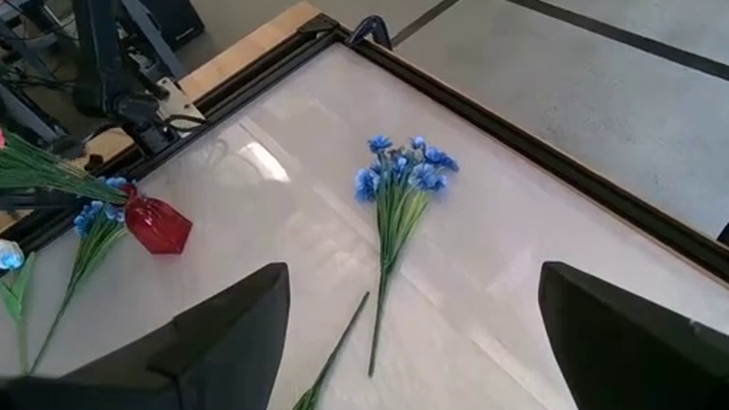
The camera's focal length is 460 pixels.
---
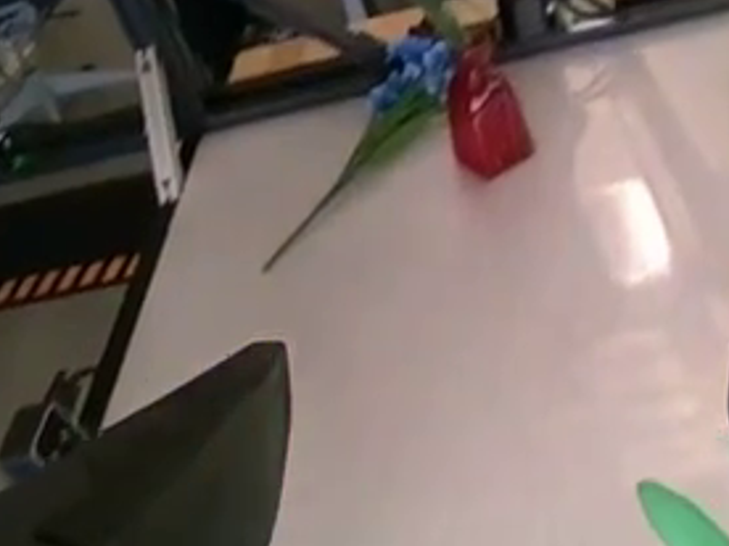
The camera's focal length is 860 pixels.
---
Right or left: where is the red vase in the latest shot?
right
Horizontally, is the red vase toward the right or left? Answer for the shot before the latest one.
left
